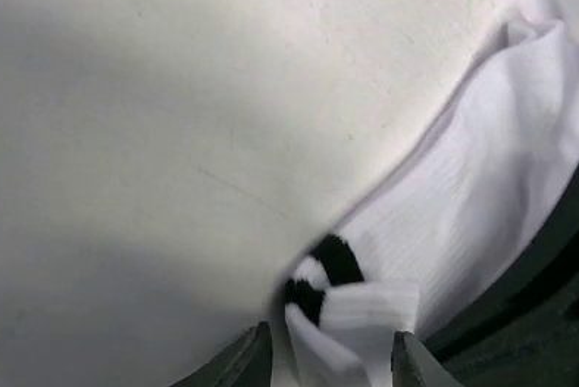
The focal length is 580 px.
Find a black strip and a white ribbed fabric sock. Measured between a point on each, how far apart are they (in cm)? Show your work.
Black strip: pixel (299, 292), depth: about 15.8 cm
White ribbed fabric sock: pixel (448, 221), depth: about 20.3 cm
Difference across the image: about 5.4 cm
Depth difference = 20.3 - 15.8 = 4.5 cm
Straight-line distance = sqrt(difference across the image^2 + depth difference^2) = sqrt(5.4^2 + 4.5^2) = 7.0 cm
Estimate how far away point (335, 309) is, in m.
0.156
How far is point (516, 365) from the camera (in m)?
0.171
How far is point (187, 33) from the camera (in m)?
0.115
